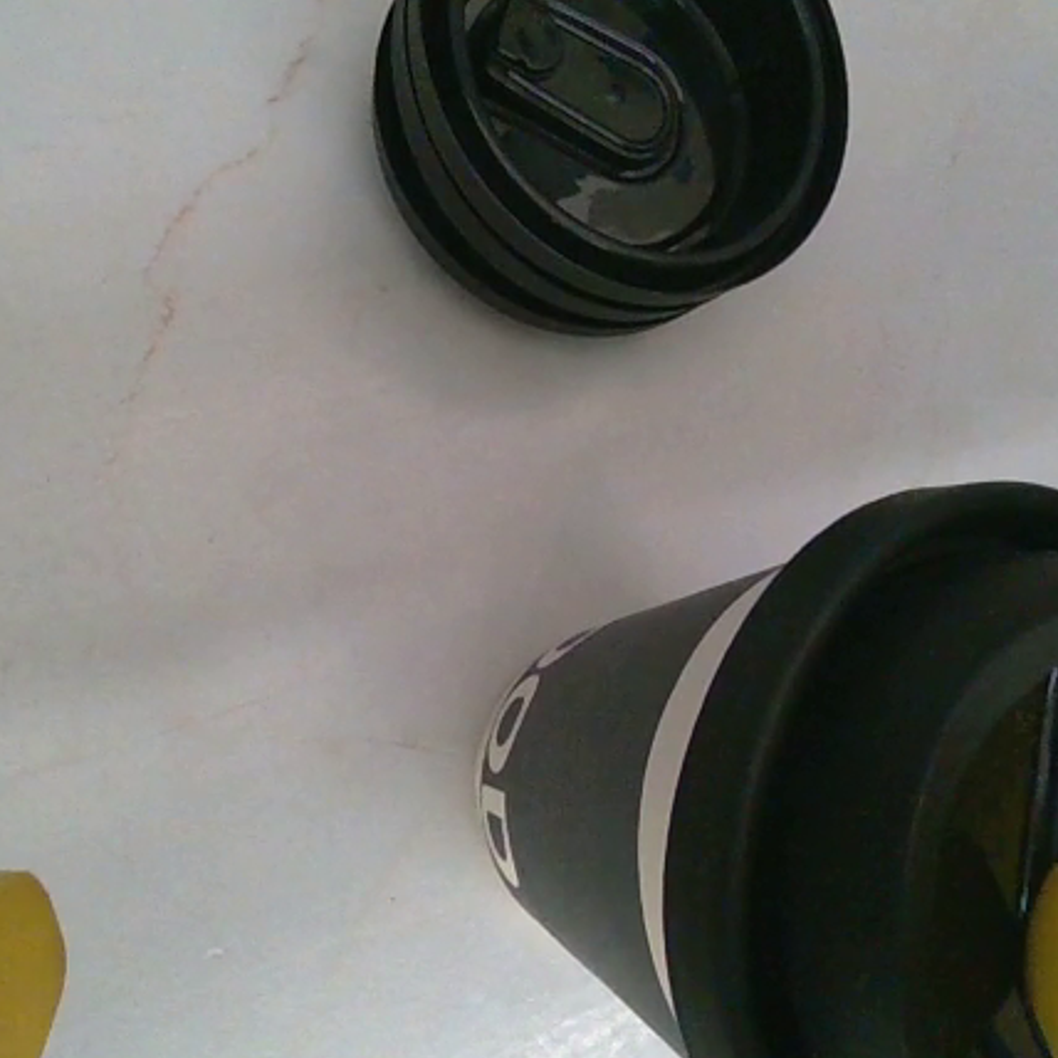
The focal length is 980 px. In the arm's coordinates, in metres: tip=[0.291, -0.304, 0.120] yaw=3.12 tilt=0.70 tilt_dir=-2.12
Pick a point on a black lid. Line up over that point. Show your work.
Black lid: at (898, 784)
Going straight down, the gripper lands at: (332, 812)
Offset right in the image ~ 0.026 m
Offset up in the image ~ 0.013 m
Image right, in the arm's axes = (cos(yaw), sin(yaw)) = (cos(3.12), sin(3.12)) = (-1.000, 0.022)
Image up, in the arm's axes = (-sin(yaw), cos(yaw)) = (-0.022, -1.000)
Move = offset right * image right + offset up * image up = 0.026 * (-1.000, 0.022) + 0.013 * (-0.022, -1.000) = (-0.026, -0.012) m
New position = tip + move = (0.291, -0.304) + (-0.026, -0.012) = (0.265, -0.316) m
Distance to move = sqrt((-0.026)**2 + (-0.012)**2) = 0.029 m
Lined up before moving (within 0.02 m)? 0.029 >= 0.02, so no
